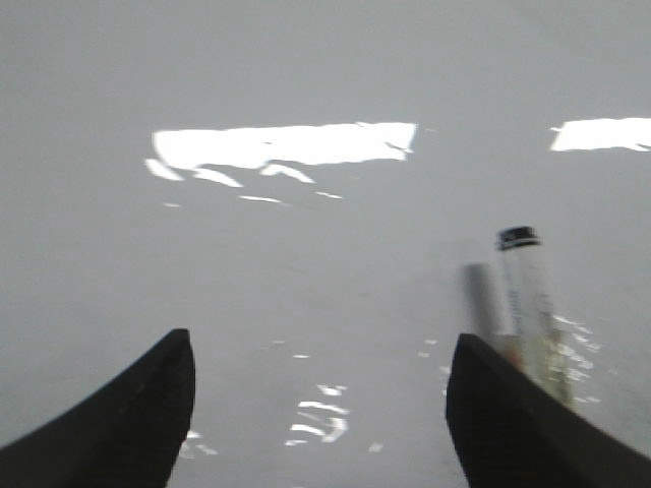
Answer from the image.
### What is the distance between the camera and point (367, 424) in meters? A rough figure will do. Tell me briefly.
The estimated depth of point (367, 424) from the camera is 0.19 metres.

### How far does point (367, 192) sit from point (625, 173) in meters? A rough figure will do. Tell me briefly.
distance from point (625, 173) to point (367, 192) is roughly 0.16 metres

### When you look at this picture and think about how far things are from the camera, which would you say is nearer, point (16, 320) or point (460, 285)? Tell me briefly.
The nearer to the camera, of point (16, 320) and point (460, 285), is point (16, 320).

